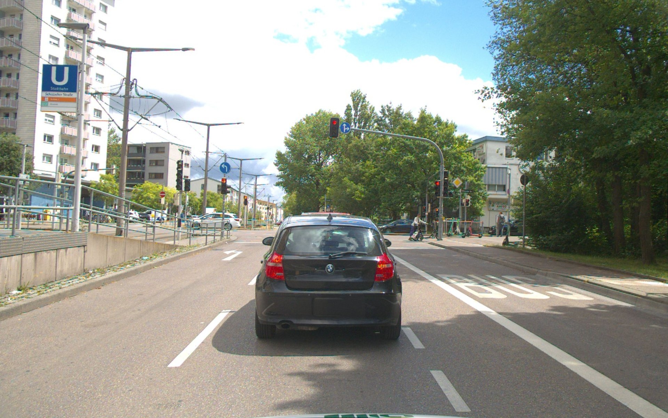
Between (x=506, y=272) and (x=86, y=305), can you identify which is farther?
(x=506, y=272)

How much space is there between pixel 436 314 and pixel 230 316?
9.83 ft

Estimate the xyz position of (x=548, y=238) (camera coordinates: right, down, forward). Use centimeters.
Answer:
(824, 125, 2214)

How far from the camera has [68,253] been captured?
10.5 metres

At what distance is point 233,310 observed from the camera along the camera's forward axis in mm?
8367

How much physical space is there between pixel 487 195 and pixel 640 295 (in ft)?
162

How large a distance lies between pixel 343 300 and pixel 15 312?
4.77 meters

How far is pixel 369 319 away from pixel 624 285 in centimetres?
743

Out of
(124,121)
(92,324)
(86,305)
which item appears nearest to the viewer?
(92,324)

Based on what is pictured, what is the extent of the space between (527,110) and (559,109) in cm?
173

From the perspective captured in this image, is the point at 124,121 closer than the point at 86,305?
No

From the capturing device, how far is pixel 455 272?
48.0ft

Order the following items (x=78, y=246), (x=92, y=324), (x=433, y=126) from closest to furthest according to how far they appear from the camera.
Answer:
(x=92, y=324), (x=78, y=246), (x=433, y=126)

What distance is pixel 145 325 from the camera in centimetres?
723

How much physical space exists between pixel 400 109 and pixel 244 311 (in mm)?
66479

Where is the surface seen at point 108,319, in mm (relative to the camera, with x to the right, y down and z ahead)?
(-3151, 1473, 7653)

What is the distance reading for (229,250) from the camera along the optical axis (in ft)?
70.2

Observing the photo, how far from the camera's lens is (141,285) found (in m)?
11.1

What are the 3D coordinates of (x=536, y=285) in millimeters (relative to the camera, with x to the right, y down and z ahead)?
(4240, 1633, 12070)

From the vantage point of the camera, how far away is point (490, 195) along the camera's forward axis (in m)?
63.6

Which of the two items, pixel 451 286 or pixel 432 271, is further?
pixel 432 271

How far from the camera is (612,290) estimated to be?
10913mm

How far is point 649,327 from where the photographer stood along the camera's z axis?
7.67 meters
